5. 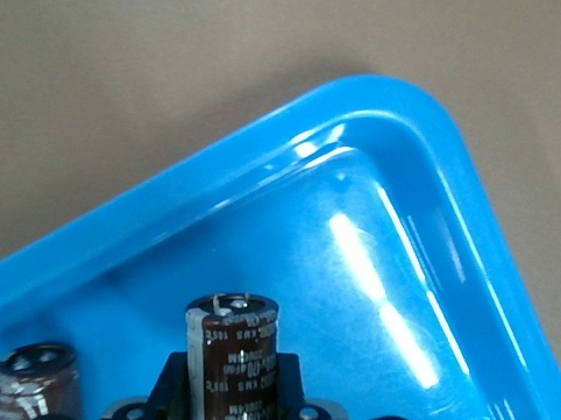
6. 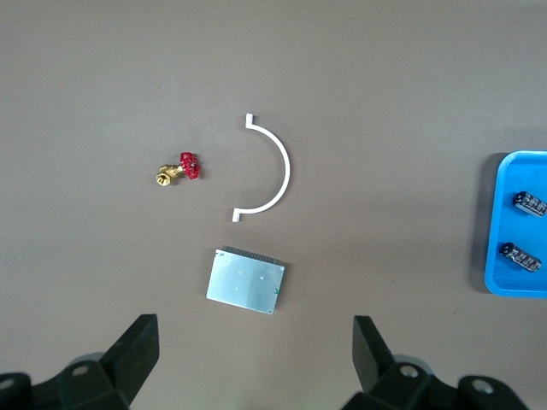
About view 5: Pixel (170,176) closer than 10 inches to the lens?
yes
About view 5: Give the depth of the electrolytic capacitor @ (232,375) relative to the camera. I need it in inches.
5.3 inches
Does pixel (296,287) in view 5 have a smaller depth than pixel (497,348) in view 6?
yes
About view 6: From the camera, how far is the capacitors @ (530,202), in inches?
22.6 inches
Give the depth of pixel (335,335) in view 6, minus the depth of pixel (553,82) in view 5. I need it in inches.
18.6 inches
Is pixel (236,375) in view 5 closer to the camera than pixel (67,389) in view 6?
no
